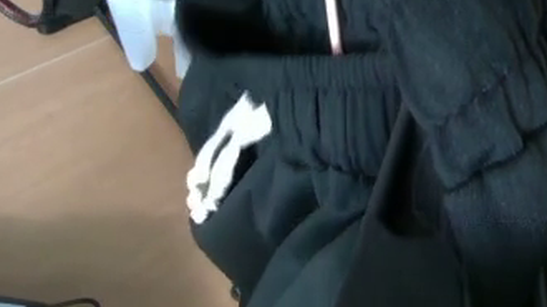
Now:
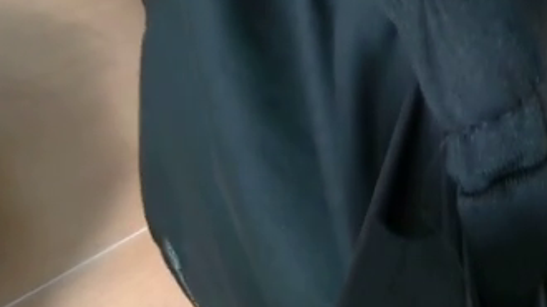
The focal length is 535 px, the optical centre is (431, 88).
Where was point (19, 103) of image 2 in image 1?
[126, 298]
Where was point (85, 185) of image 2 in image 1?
out of view
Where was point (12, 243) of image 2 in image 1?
out of view
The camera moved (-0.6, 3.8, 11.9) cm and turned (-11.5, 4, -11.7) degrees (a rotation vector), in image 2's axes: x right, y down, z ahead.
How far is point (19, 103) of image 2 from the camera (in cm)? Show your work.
Same point in image 1: (126, 298)
Lens distortion: too large to triangulate
Estimated depth ~ 87.2 cm
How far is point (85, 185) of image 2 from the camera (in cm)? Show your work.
Same point in image 1: out of view, so can't triangulate
Estimated depth ~ 89.1 cm
